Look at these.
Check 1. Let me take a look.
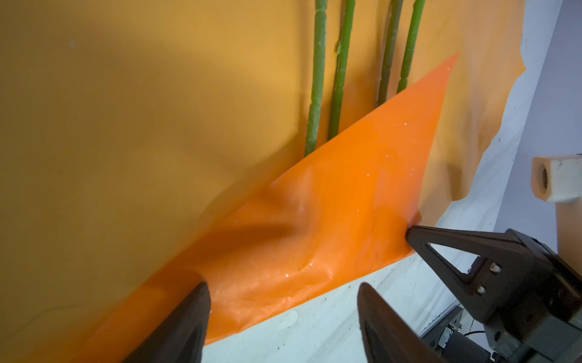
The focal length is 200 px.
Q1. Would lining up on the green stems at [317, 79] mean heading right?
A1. Yep

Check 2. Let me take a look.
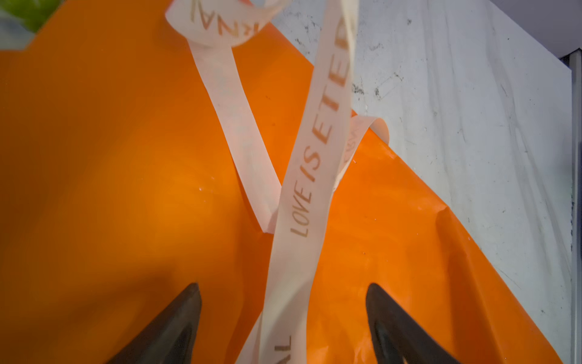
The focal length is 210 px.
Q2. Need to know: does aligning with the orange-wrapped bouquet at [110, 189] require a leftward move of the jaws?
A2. Yep

